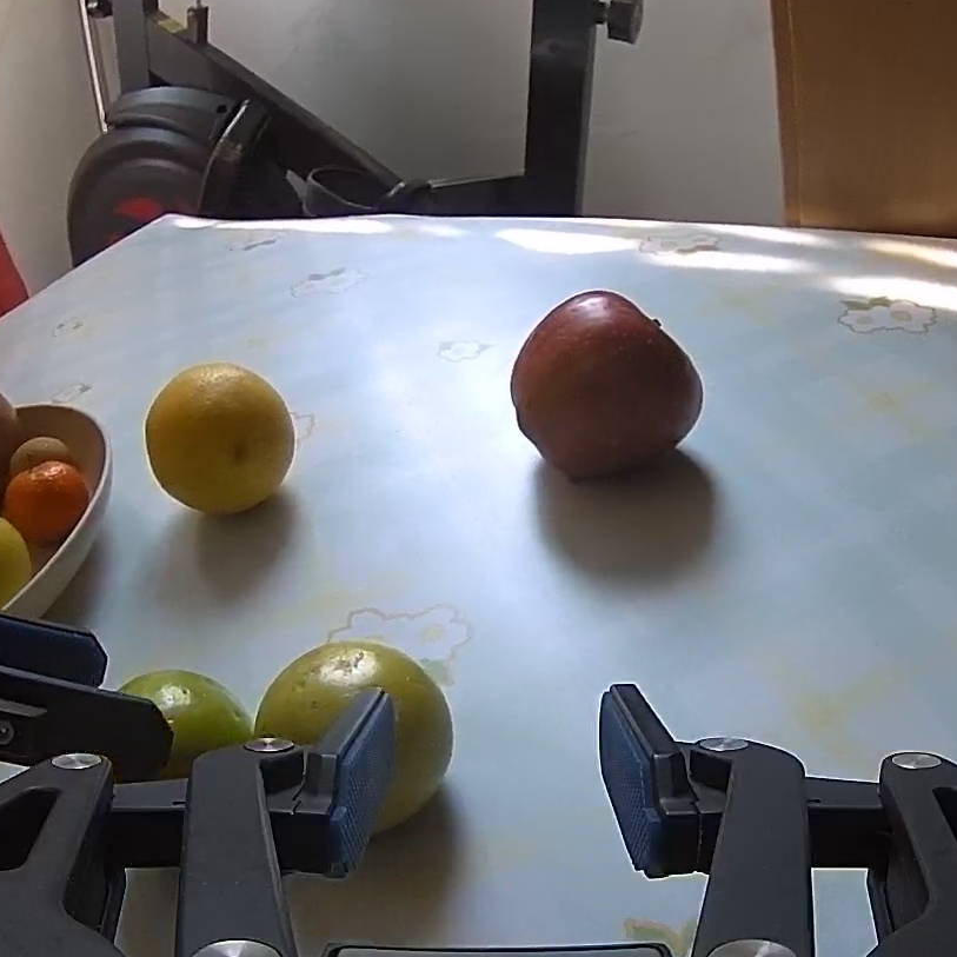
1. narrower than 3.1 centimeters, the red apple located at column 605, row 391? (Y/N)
N
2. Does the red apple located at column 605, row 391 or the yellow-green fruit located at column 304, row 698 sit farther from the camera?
the red apple
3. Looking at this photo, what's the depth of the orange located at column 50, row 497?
31.0 centimeters
